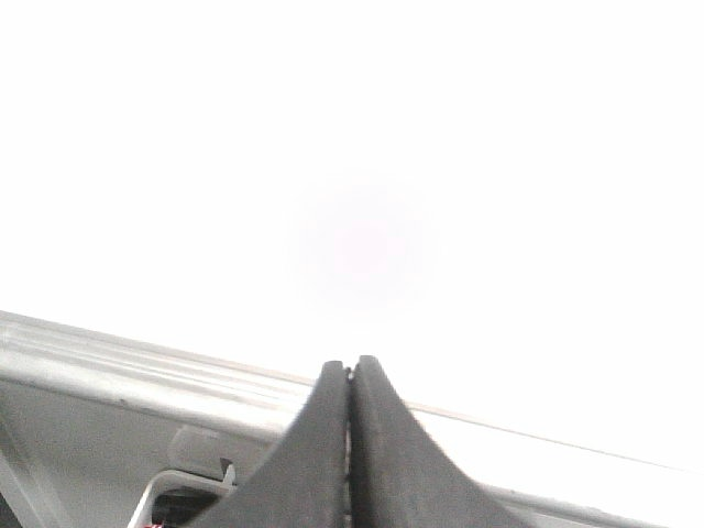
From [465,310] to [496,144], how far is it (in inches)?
2.61

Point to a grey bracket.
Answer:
(199, 451)

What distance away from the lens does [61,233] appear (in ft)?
0.755

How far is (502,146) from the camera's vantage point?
0.211 metres

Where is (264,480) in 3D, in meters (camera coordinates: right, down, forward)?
(-0.012, 0.030, 0.071)

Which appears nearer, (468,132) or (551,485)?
(551,485)

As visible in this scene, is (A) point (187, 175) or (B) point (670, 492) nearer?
(B) point (670, 492)

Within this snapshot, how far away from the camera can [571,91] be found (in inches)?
7.87

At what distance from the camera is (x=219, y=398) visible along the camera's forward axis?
0.662 feet

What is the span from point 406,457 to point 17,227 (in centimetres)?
21.9

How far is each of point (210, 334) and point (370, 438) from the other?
0.144 metres

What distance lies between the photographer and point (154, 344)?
21.1 cm

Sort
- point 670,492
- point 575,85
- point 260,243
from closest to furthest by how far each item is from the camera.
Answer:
point 670,492 < point 575,85 < point 260,243

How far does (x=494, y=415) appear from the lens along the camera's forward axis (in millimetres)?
196

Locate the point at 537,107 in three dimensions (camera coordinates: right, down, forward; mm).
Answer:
(68, -55, 204)

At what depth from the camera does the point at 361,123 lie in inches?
8.48

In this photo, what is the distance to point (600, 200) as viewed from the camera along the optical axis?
0.690 ft

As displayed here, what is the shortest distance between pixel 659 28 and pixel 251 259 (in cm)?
17.3
